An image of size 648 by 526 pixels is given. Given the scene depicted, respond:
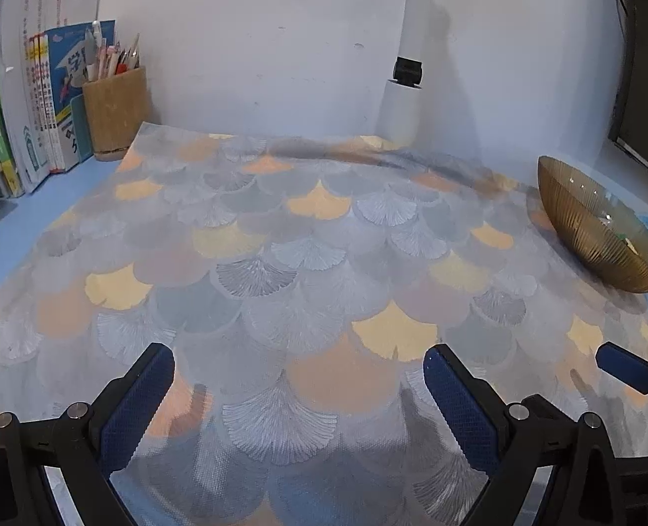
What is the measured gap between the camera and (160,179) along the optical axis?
0.28 metres

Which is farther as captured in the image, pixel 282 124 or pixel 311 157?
pixel 282 124

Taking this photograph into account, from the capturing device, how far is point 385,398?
146 mm

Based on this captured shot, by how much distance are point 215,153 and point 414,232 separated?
0.774ft

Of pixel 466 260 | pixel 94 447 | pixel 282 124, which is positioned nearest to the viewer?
pixel 94 447

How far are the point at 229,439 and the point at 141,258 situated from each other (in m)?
0.15

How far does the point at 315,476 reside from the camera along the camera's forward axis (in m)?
0.11

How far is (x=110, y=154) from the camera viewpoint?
1.033ft

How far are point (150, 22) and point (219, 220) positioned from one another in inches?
13.69

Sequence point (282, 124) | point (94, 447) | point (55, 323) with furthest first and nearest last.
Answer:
point (282, 124)
point (55, 323)
point (94, 447)

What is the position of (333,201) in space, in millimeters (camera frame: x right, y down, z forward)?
(9, -56, 275)

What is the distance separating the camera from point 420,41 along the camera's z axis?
258mm

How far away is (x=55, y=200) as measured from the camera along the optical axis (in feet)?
0.79

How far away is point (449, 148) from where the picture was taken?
0.41m

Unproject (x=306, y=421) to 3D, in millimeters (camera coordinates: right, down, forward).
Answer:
(-7, 75, 131)

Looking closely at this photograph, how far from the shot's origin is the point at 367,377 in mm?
155

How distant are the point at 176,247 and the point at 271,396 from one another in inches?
5.31

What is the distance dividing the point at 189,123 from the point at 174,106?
3.6 cm

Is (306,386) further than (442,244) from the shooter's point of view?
No

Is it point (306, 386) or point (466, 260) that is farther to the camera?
point (466, 260)

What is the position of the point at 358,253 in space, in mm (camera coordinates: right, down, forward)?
(27, -7, 232)

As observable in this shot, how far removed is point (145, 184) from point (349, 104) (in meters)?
0.28

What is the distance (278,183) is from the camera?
29.0 cm
